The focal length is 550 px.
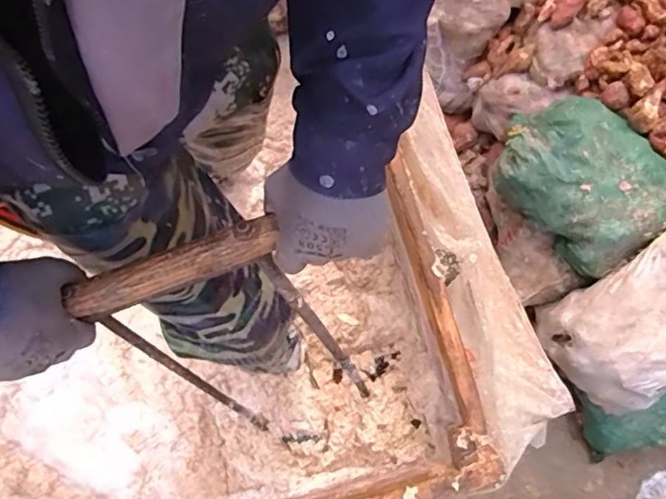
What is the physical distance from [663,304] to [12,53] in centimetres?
180.8

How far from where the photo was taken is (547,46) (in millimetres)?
2017

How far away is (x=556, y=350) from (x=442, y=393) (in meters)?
0.99

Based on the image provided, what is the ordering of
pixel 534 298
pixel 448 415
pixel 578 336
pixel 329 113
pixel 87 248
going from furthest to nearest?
pixel 534 298
pixel 578 336
pixel 448 415
pixel 87 248
pixel 329 113

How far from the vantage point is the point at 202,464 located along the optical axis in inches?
40.12

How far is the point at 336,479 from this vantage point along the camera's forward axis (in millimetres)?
1003

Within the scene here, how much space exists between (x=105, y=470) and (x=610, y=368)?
142.7 cm

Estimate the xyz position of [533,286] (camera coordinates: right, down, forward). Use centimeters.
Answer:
(71.7, 13.4, 192.4)

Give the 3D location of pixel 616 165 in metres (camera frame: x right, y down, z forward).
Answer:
(0.885, -0.264, 1.675)

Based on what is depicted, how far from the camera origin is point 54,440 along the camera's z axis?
107.6 centimetres

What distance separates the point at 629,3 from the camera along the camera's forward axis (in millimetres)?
1990

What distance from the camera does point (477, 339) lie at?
3.069 ft

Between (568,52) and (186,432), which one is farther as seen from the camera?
(568,52)

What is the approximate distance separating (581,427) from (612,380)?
48.6cm

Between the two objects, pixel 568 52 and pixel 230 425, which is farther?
pixel 568 52

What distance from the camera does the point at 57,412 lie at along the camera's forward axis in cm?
108.3

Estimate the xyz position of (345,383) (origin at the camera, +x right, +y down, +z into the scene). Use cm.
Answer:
(2.5, 26.6, 108.9)

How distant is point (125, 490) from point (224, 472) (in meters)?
0.18

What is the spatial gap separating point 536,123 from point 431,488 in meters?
1.45

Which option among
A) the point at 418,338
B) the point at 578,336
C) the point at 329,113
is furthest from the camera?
the point at 578,336

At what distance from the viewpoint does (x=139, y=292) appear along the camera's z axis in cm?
48.5

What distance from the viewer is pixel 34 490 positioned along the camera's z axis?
3.485ft

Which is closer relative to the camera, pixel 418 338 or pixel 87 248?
pixel 87 248
